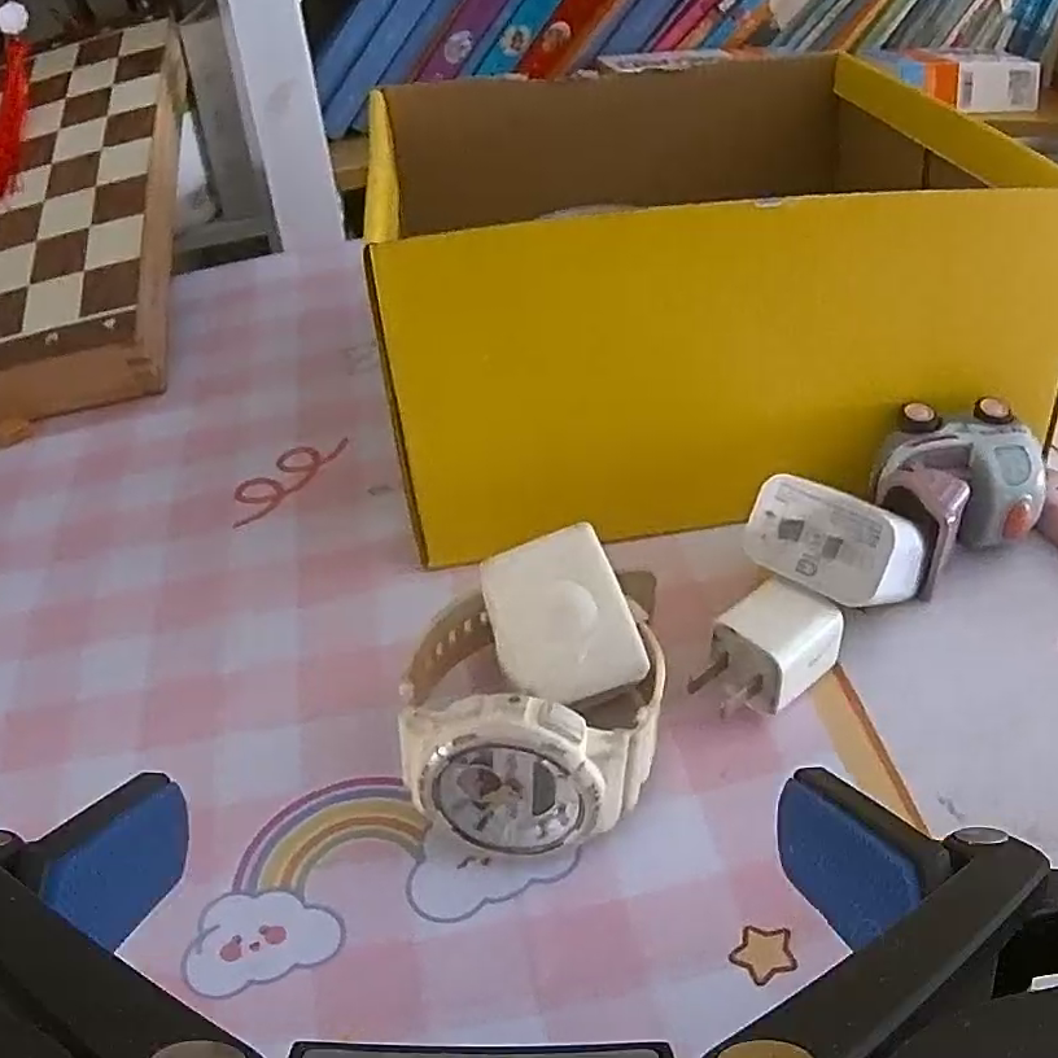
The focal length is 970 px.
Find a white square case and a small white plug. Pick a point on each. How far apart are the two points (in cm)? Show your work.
White square case: at (564, 616), depth: about 23.2 cm
Small white plug: at (775, 646), depth: about 25.3 cm
Difference across the image: about 6.0 cm
Depth difference = 25.3 - 23.2 = 2.1 cm
Straight-line distance = sqrt(difference across the image^2 + depth difference^2) = sqrt(6.0^2 + 2.1^2) = 6.4 cm
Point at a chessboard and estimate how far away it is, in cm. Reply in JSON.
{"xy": [49, 231], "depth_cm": 44.7}
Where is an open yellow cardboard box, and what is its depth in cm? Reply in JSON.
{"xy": [724, 354], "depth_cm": 28.5}
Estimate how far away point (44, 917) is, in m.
0.077
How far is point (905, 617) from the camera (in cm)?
28.7
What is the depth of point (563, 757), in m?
0.215
